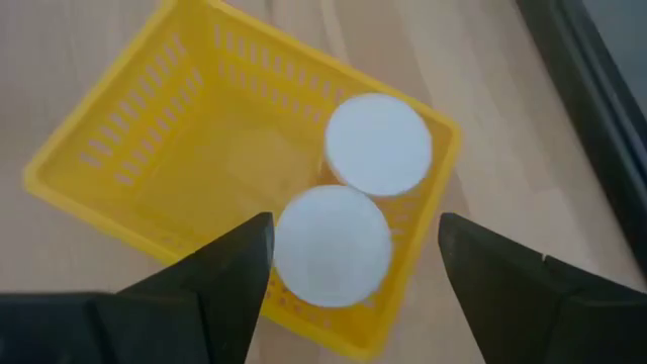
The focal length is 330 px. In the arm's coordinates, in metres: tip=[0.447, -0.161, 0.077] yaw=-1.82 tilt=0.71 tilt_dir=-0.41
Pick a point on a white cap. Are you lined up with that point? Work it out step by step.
White cap: at (334, 234)
Spot straight below the gripper: (347, 240)
Offset right in the image: about -0.005 m
Offset up in the image: about 0.002 m
Image right, in the arm's axes = (cos(yaw), sin(yaw)) = (cos(-1.82), sin(-1.82)) = (-0.247, -0.969)
Image up, in the arm's axes = (-sin(yaw), cos(yaw)) = (0.969, -0.247)
Move = offset right * image right + offset up * image up = -0.005 * (-0.247, -0.969) + 0.002 * (0.969, -0.247) = (0.003, 0.004) m
New position = tip + move = (0.447, -0.161) + (0.003, 0.004) = (0.450, -0.157) m
Length of the move = sqrt(0.003^2 + 0.004^2) = 0.005 m
Lined up (within 0.02 m)? 0.005 < 0.02, so yes
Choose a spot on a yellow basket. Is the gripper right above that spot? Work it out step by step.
Yellow basket: at (183, 152)
Spot straight below the gripper: (347, 240)
Offset right in the image: about -0.081 m
Offset up in the image: about 0.059 m
Image right, in the arm's axes = (cos(yaw), sin(yaw)) = (cos(-1.82), sin(-1.82)) = (-0.247, -0.969)
Image up, in the arm's axes = (-sin(yaw), cos(yaw)) = (0.969, -0.247)
Move = offset right * image right + offset up * image up = -0.081 * (-0.247, -0.969) + 0.059 * (0.969, -0.247) = (0.077, 0.064) m
New position = tip + move = (0.447, -0.161) + (0.077, 0.064) = (0.524, -0.097) m
Length of the move = sqrt(0.077^2 + 0.064^2) = 0.100 m
Lined up (within 0.02 m)? 0.100 >= 0.02, so no
